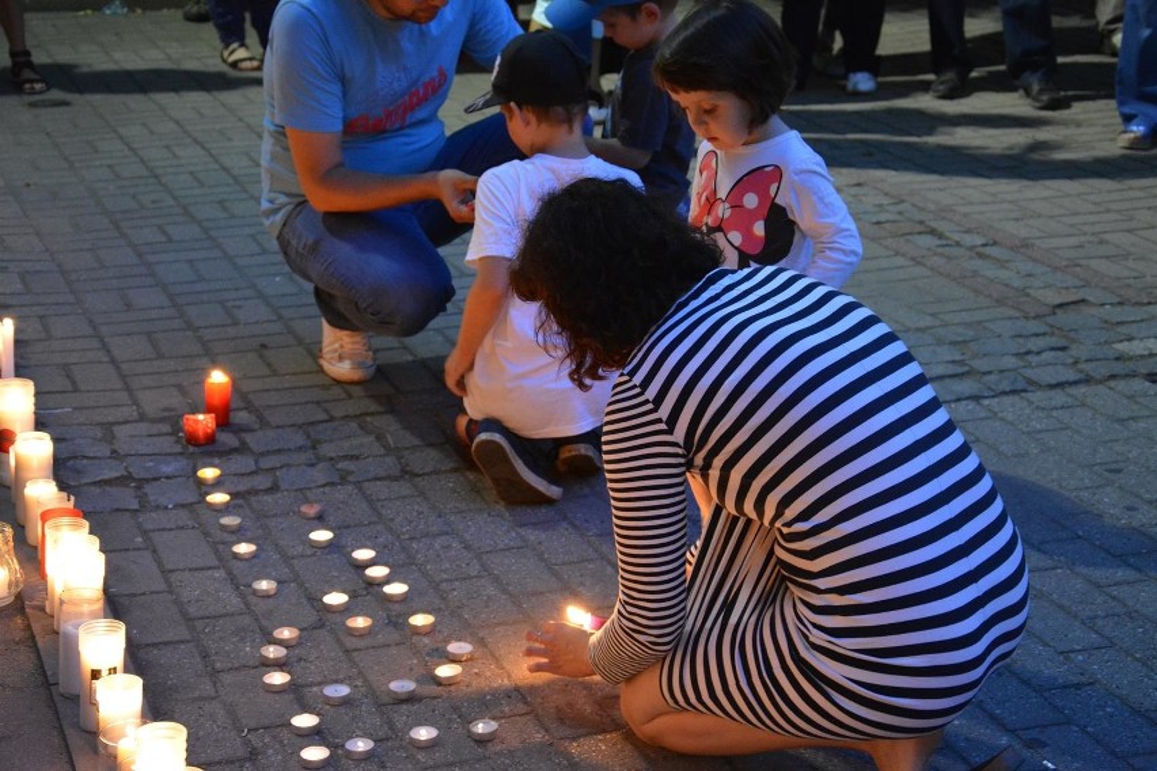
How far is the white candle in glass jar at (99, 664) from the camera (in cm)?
309.0
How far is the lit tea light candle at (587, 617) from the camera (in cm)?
353.5
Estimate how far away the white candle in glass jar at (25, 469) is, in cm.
396.5
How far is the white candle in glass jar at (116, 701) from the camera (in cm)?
297.9
